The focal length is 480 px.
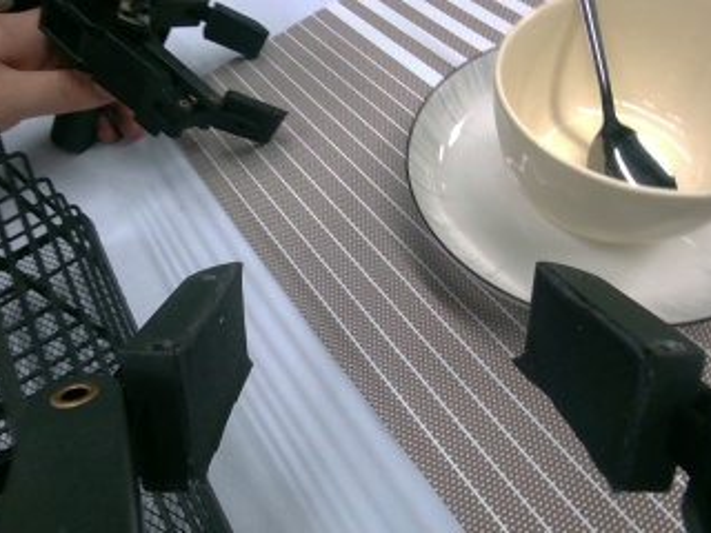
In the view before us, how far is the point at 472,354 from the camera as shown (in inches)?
8.58

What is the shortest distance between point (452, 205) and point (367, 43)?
0.162m

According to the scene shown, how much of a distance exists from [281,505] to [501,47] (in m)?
0.212

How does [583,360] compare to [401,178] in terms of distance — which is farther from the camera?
[401,178]

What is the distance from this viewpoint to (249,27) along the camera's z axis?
1.074ft

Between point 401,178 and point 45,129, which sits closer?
point 401,178

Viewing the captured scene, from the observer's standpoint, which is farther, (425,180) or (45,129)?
(45,129)

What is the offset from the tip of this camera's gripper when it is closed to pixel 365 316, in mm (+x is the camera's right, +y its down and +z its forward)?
(-2, 18, 121)

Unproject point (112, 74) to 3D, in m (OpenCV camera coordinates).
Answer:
(-0.123, -0.098, 0.241)

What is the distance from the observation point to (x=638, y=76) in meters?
0.238

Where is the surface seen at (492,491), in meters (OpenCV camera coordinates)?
(0.053, 0.088, 0.189)

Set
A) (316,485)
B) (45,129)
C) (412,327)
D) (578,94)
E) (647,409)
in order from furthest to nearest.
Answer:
(45,129) → (578,94) → (412,327) → (316,485) → (647,409)

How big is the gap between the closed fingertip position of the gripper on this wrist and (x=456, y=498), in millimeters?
119

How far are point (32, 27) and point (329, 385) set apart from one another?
241mm

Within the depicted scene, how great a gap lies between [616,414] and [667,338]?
14 mm

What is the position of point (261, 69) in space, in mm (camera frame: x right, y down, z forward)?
(-67, -139, 338)

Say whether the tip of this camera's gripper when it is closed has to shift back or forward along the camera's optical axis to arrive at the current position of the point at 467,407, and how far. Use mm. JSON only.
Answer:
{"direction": "forward", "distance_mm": 94}

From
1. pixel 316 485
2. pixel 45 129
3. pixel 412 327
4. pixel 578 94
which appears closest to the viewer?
pixel 316 485

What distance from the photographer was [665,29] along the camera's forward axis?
0.731ft

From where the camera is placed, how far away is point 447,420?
0.672ft

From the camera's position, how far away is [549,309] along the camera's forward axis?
92mm

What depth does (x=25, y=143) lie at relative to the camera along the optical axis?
1.091ft

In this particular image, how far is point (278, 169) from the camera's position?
0.944 feet

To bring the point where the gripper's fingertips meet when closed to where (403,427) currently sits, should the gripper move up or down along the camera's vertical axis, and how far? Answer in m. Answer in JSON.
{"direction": "down", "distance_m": 0.062}

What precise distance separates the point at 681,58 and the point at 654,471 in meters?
0.226

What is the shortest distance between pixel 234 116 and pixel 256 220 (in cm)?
6.0

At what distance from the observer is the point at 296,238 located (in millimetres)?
261
